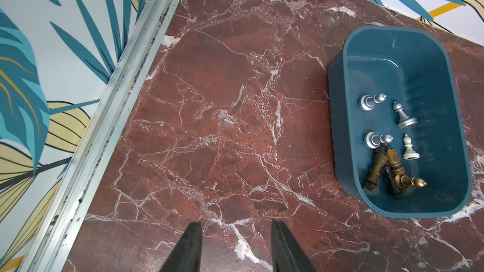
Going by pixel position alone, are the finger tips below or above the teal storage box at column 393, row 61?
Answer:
Below.
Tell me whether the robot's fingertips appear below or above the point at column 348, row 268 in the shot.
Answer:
Above.
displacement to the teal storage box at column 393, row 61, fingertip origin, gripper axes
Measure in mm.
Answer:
276 mm right; 21 mm up; 284 mm forward.
